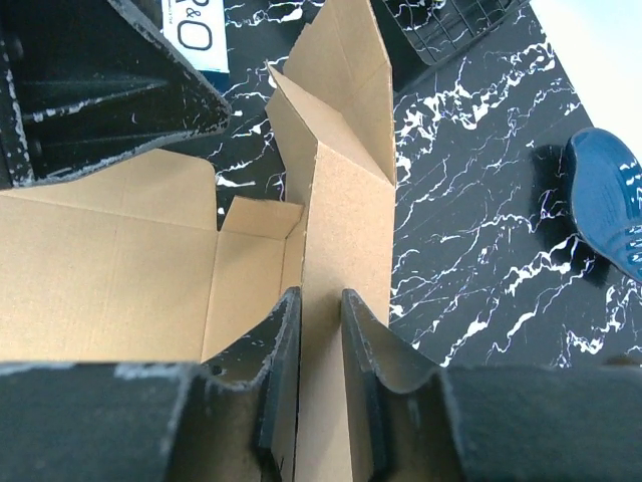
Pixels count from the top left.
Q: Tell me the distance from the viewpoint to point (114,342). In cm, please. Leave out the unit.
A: 28.7
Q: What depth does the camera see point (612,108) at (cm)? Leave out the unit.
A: 53.8
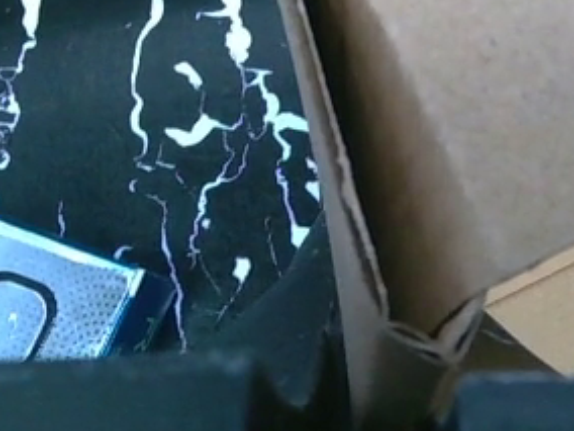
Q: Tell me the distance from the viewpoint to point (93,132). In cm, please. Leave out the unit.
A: 26.3
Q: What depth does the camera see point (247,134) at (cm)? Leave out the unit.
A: 25.7
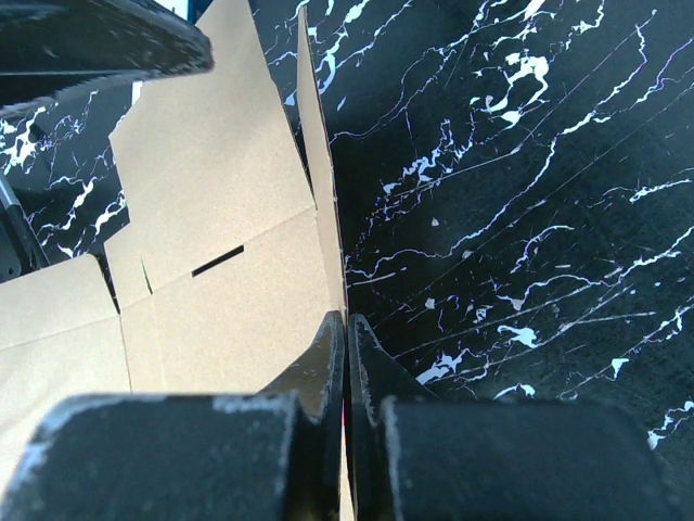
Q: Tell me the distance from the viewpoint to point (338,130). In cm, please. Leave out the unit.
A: 28.1
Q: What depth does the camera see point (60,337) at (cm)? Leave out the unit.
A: 36.3
